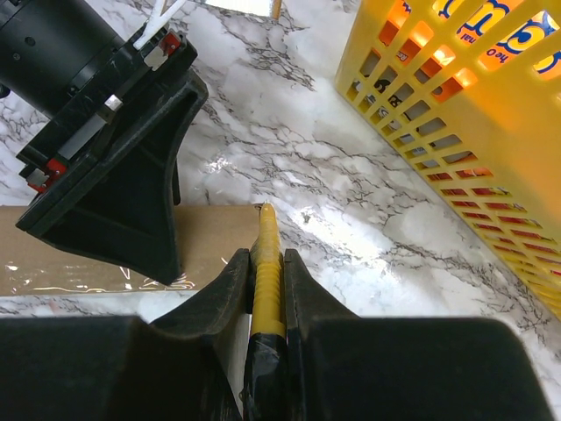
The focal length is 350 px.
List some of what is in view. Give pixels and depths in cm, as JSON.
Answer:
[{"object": "yellow cutter", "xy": [265, 230], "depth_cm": 15.1}, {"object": "basket", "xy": [456, 132], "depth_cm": 20.9}]

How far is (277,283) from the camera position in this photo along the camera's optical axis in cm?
11.3

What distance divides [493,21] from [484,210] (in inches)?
6.64

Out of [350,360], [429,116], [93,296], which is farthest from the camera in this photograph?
[93,296]

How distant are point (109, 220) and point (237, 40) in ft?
0.708

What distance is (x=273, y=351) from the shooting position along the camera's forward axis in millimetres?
85

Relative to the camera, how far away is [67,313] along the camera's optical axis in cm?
29.2

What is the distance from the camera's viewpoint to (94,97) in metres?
0.154

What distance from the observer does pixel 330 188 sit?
1.041 feet

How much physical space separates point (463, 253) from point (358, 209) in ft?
0.375

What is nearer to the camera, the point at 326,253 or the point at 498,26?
the point at 498,26

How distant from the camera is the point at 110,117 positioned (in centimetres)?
17.0

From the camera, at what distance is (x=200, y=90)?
0.450 ft

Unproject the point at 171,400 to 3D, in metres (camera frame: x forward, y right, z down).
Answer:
(0.050, -0.016, 0.027)

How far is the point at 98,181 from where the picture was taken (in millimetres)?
145

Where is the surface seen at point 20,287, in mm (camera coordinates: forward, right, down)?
(211, -163, 47)

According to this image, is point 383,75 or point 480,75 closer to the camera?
point 480,75

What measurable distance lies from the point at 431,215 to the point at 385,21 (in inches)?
7.92
